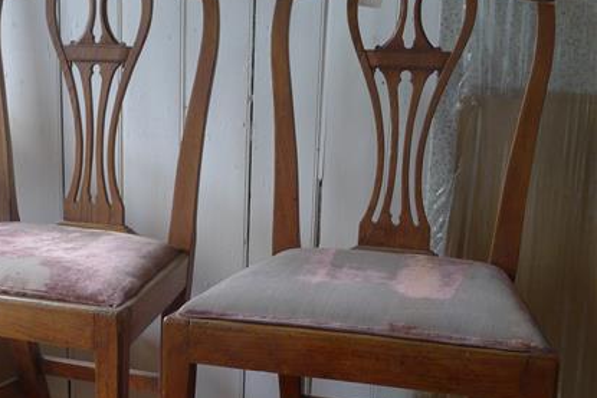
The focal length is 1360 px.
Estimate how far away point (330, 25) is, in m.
2.28
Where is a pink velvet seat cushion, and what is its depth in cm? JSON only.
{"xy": [379, 298], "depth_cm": 182.1}
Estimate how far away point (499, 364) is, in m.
1.72
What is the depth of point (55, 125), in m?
2.50
